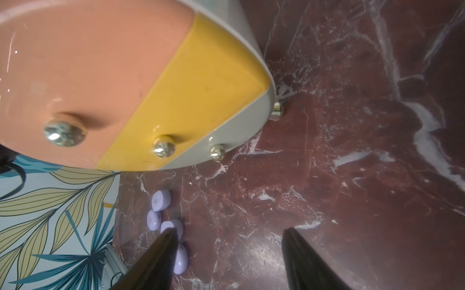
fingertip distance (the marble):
15.6 centimeters.
